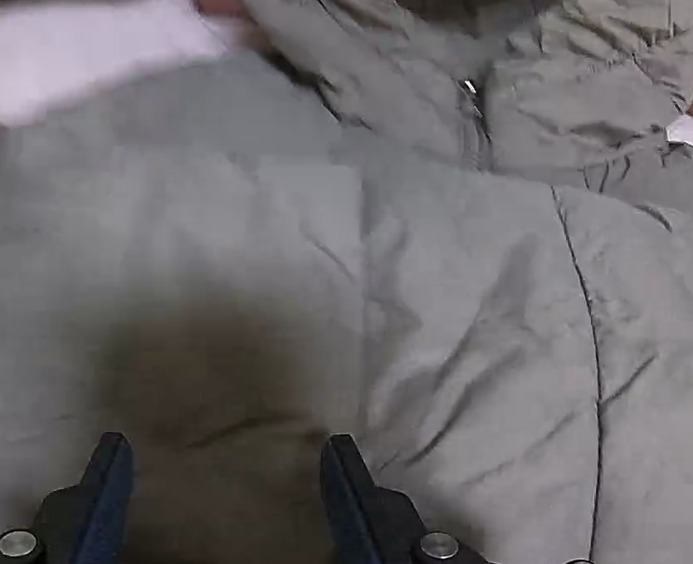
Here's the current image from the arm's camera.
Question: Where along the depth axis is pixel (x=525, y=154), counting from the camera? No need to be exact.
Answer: Maybe 0.22 meters.

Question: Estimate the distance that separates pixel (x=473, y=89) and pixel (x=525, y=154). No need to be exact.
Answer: Approximately 0.06 meters.

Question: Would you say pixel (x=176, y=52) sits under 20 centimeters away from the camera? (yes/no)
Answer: no

